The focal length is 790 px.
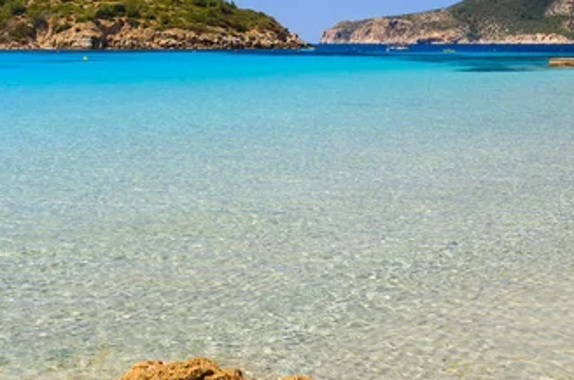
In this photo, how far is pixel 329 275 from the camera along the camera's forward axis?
8.75 meters

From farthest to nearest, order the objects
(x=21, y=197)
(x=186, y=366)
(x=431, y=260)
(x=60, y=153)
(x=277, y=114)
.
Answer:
1. (x=277, y=114)
2. (x=60, y=153)
3. (x=21, y=197)
4. (x=431, y=260)
5. (x=186, y=366)

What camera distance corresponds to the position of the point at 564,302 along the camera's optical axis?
8.12 metres

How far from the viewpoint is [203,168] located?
15.2 m

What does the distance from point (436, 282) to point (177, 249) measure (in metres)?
3.03

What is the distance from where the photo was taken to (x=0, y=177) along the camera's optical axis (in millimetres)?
13753

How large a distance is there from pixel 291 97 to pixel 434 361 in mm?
30081

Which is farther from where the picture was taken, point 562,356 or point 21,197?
point 21,197

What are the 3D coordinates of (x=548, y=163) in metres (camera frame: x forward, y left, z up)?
(16.90, -5.31, 0.54)

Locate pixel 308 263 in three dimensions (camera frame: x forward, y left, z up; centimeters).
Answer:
(915, -24, -84)

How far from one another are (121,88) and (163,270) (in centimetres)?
3340

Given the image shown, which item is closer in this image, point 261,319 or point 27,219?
point 261,319

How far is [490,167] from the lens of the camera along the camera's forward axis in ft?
53.4

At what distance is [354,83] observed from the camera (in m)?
48.9

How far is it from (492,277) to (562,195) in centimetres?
522

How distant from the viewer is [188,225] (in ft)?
35.1

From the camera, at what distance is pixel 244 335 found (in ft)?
23.0

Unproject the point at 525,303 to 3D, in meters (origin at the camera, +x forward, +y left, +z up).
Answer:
(8.06, -2.32, -1.12)

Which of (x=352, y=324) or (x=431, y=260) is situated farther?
(x=431, y=260)

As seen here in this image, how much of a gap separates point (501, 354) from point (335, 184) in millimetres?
7417

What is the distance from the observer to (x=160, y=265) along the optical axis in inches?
349

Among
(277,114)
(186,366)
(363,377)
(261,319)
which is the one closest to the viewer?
(186,366)

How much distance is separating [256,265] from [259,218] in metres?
2.30
